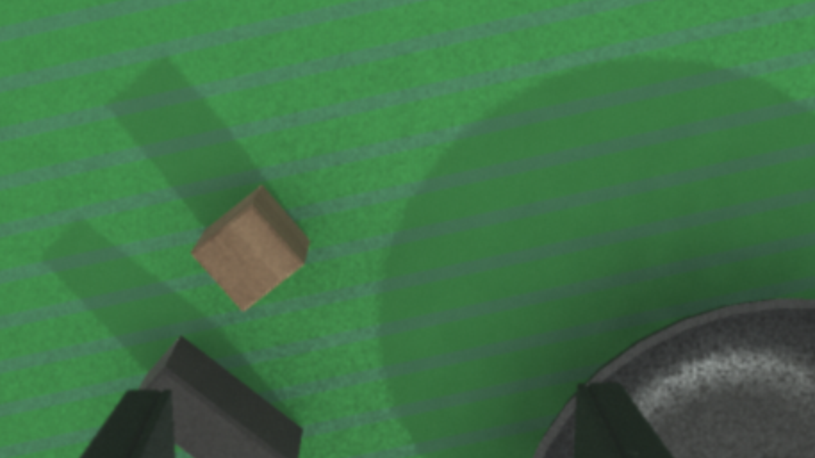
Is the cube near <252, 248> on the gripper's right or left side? Left.
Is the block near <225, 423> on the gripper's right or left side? Left.
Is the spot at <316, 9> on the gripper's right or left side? Left.
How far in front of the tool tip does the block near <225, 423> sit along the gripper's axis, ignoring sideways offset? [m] Approx. 0.113 m.
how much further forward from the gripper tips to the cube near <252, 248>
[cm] Approx. 11.5 cm.
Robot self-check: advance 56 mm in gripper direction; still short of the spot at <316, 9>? Yes.
